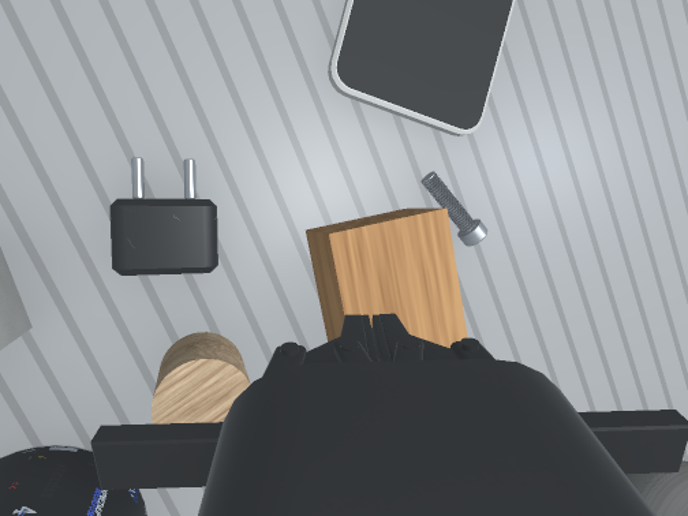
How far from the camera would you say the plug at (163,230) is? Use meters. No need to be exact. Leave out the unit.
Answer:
0.18
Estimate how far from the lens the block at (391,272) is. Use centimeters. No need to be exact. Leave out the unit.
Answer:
18
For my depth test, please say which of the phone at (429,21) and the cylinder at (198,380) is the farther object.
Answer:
phone
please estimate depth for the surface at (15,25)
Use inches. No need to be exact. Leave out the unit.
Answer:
7
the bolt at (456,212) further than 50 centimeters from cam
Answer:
No
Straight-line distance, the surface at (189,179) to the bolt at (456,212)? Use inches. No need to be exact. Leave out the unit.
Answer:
5
